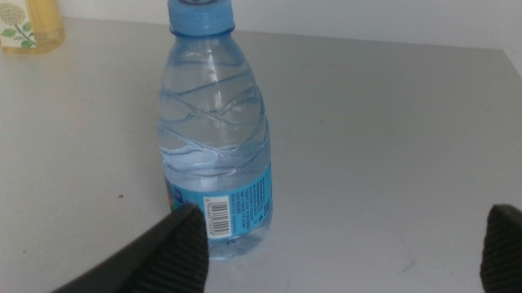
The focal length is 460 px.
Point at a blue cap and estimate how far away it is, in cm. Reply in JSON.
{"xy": [200, 14], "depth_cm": 21.5}
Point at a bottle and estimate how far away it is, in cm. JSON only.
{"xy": [212, 129], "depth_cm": 24.3}
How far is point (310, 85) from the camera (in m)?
0.524
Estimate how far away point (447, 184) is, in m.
0.380
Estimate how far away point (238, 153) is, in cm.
25.3
